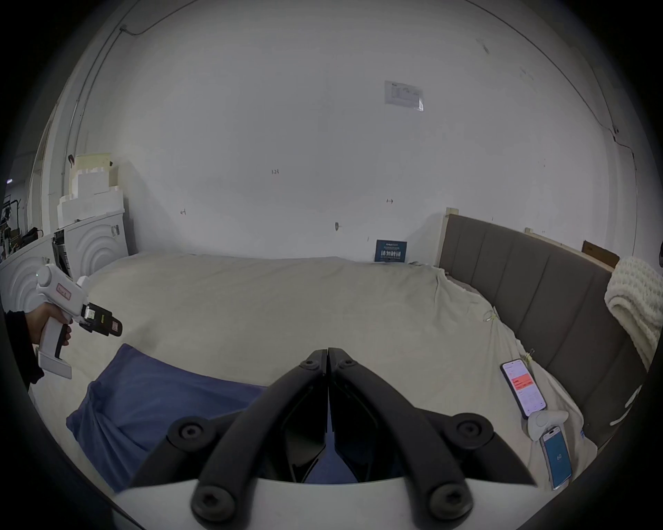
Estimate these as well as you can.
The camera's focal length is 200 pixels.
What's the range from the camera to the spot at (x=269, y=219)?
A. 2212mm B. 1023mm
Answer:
B
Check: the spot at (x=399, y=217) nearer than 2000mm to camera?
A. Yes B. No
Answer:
A
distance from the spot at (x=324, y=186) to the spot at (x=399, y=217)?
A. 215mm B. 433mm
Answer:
B
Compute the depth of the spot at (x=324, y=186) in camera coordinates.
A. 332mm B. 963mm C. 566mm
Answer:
B
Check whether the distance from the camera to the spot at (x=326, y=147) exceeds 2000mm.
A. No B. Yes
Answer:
A
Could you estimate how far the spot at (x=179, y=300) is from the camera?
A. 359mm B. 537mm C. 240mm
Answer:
B
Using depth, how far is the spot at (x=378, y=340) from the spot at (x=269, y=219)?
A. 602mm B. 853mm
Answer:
B
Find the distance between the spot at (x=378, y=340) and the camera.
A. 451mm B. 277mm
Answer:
A
